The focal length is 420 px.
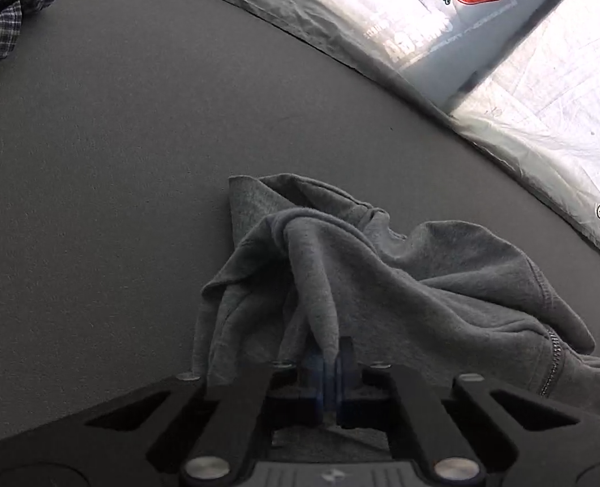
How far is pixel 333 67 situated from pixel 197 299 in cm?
35.7

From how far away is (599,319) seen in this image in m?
0.50

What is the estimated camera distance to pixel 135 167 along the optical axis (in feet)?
0.89

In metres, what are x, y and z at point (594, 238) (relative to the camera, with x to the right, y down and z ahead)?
(0.521, -0.009, 0.620)

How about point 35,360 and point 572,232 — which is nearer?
point 35,360

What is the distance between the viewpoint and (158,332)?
0.727 feet

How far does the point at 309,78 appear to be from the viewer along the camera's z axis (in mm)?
441

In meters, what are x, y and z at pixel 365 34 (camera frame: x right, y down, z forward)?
(0.083, -0.275, 0.503)

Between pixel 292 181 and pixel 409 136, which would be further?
pixel 409 136

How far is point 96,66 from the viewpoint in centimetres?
30.4

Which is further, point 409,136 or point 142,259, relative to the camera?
point 409,136

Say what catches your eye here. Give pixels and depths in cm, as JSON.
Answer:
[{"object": "grey sweatshirt", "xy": [389, 287], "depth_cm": 18.4}, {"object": "dark grey table", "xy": [106, 174], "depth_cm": 25.8}]

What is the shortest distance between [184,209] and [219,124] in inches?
3.78

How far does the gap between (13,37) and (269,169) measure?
9.46 inches

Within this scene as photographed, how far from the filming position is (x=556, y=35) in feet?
1.33

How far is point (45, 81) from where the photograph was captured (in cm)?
26.9

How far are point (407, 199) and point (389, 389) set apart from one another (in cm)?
32.5

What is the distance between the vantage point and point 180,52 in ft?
1.19
